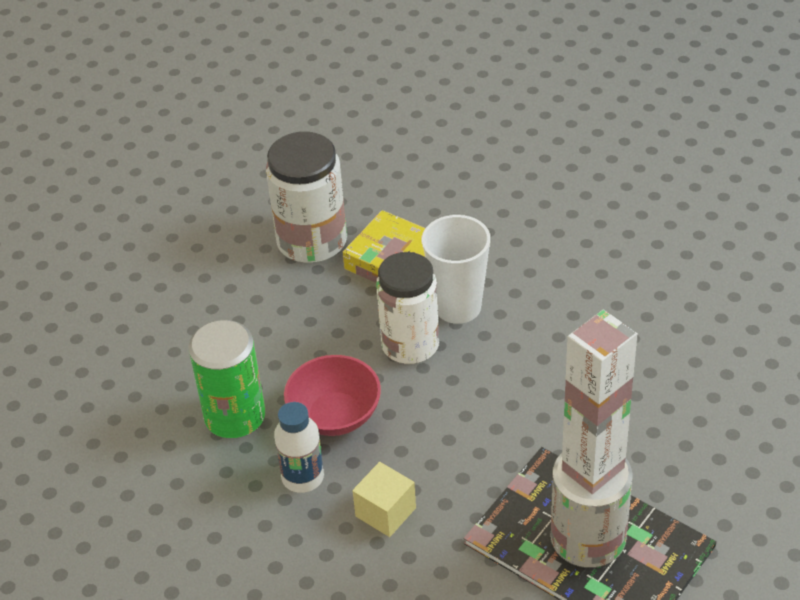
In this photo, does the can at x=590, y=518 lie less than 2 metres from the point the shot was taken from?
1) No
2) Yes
2)
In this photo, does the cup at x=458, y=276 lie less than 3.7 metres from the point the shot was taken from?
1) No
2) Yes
2)
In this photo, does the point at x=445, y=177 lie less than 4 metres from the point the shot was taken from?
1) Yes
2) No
1)
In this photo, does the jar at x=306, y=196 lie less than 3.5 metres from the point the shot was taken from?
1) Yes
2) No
1)
